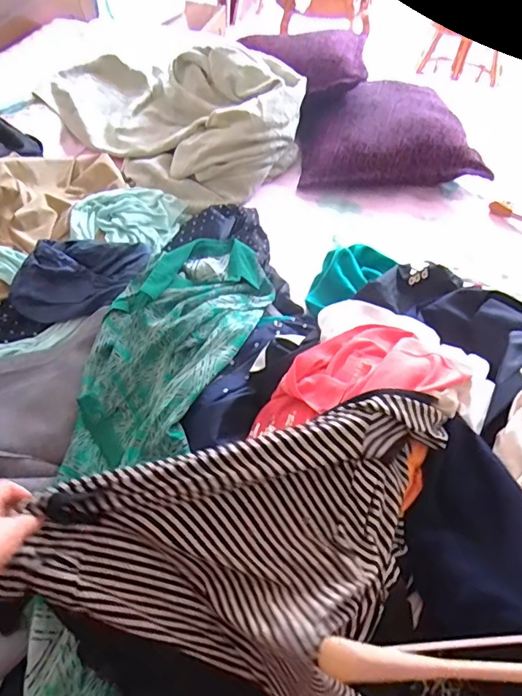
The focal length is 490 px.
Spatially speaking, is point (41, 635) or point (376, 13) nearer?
point (41, 635)

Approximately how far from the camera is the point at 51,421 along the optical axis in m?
0.704

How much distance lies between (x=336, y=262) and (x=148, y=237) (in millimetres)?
389

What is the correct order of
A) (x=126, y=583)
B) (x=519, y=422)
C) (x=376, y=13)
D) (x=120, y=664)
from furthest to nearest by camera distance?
(x=376, y=13), (x=519, y=422), (x=120, y=664), (x=126, y=583)

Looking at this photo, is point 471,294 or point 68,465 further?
point 471,294

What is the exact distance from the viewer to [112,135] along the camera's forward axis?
1261 mm

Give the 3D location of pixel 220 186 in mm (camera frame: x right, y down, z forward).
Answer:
(-93, -368, 1112)

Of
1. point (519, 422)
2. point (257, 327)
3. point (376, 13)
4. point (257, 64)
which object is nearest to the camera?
point (519, 422)

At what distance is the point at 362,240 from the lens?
106.5 centimetres

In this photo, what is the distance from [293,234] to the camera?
3.518 feet

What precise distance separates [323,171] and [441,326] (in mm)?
502

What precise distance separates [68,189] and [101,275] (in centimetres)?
31.1

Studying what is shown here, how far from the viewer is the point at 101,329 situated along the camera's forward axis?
752 mm

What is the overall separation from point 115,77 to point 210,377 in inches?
42.74

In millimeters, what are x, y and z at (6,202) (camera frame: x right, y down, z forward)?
(-527, -303, 1012)

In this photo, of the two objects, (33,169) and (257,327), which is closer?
(257,327)

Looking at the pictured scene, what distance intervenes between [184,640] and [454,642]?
29.3 centimetres

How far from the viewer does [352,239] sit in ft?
3.501

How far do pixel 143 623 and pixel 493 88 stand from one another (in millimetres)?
2600

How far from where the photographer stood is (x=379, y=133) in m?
1.148

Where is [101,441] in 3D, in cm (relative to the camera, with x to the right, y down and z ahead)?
(-23.1, 13.7, 70.9)

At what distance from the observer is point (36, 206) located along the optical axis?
1004mm

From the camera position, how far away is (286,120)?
1.111 meters
